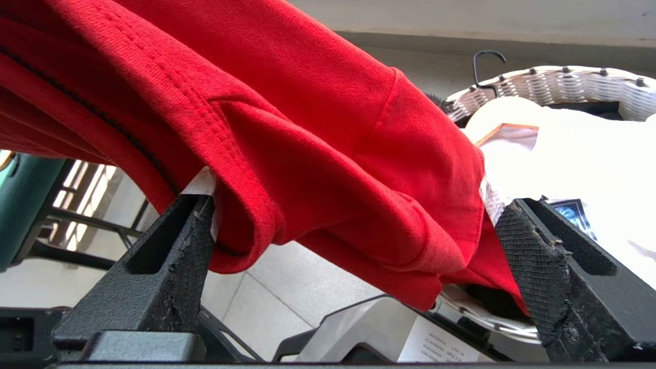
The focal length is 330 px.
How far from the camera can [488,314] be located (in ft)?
1.476

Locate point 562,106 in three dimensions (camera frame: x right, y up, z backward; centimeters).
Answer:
(35.1, 11.6, -49.2)

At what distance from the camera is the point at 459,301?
1.522 feet

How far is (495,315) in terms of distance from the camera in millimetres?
449

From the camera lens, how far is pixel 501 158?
475 millimetres

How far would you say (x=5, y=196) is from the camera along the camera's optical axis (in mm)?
790

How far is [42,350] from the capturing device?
390 mm

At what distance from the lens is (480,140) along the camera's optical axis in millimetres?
488

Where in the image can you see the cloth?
(318,169)

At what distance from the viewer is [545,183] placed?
0.425m
